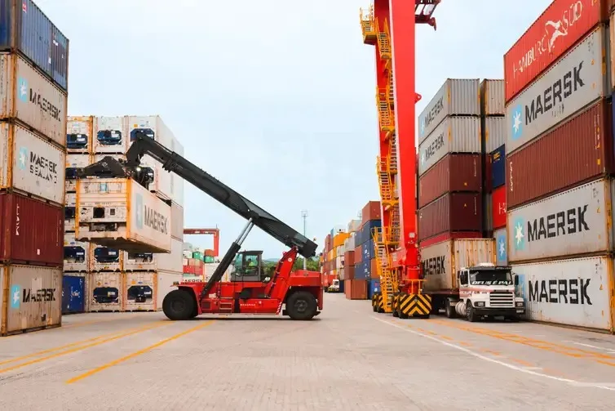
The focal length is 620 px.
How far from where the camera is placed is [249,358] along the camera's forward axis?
12609mm

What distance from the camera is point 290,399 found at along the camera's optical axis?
8047 mm

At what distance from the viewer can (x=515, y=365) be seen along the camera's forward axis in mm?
11484

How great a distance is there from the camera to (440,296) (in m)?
32.0

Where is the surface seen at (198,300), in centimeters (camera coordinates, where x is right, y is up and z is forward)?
(-455, -395, 2603)

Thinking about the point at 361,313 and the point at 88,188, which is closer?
the point at 88,188

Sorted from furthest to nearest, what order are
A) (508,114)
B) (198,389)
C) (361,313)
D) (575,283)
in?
(361,313)
(508,114)
(575,283)
(198,389)

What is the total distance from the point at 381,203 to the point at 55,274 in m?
17.3

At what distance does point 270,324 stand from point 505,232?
11.8 meters

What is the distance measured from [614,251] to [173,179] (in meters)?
26.7

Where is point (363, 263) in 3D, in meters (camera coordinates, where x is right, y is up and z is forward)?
(5.58, -5.78, 62.22)

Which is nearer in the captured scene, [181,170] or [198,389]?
[198,389]

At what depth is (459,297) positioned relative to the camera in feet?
90.3

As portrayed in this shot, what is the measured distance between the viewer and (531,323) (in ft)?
79.3

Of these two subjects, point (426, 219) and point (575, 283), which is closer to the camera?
point (575, 283)

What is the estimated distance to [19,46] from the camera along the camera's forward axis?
62.0 ft

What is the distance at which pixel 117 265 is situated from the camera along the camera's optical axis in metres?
33.9

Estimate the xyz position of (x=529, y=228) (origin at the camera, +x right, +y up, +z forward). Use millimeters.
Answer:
(8460, -869, 23719)

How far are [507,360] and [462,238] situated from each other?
700 inches

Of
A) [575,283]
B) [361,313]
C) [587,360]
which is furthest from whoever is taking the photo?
[361,313]

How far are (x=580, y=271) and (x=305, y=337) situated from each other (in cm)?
907

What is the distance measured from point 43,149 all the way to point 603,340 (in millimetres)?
18052

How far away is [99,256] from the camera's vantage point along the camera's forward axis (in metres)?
33.8
